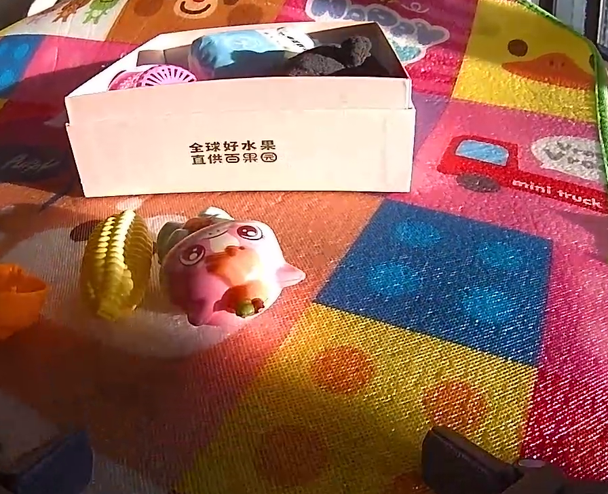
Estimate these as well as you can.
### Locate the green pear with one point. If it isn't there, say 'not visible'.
not visible

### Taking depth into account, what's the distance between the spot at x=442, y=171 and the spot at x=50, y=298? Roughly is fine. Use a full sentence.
The vector from the spot at x=442, y=171 to the spot at x=50, y=298 has a length of 24 cm.

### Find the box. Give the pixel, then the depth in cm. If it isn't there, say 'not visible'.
x=242, y=140, 27 cm

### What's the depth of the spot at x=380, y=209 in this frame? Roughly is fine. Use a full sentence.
The range from the camera to the spot at x=380, y=209 is 28 cm.

